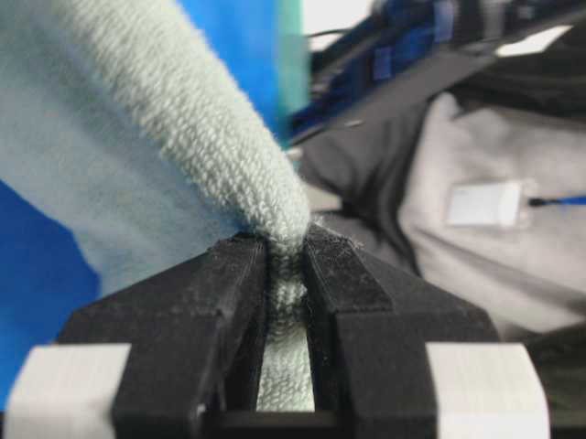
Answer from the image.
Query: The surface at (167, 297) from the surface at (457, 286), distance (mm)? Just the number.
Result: 707
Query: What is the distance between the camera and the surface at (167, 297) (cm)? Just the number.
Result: 10.1
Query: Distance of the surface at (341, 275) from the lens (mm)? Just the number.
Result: 114
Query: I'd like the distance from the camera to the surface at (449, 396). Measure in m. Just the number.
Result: 0.075
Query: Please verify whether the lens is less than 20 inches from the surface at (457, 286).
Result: no
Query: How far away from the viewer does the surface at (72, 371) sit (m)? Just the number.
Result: 0.078
